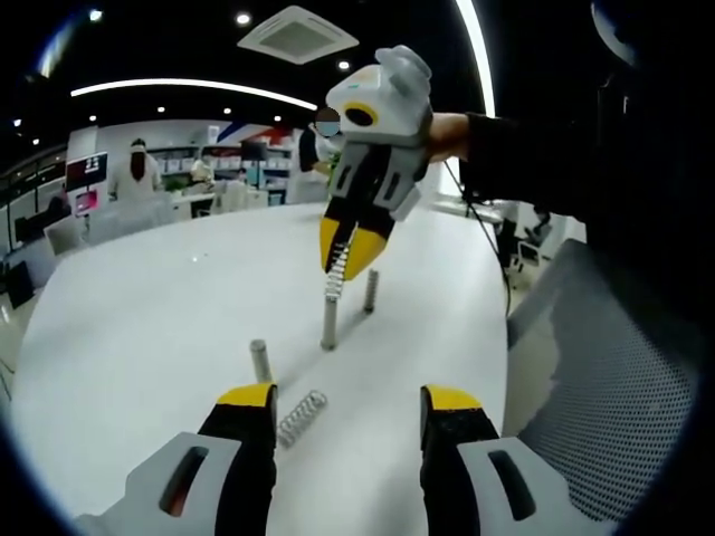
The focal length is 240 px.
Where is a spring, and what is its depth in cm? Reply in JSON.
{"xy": [336, 276], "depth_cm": 21.1}
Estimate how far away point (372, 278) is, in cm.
30.0
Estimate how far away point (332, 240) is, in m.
0.21
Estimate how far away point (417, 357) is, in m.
0.23
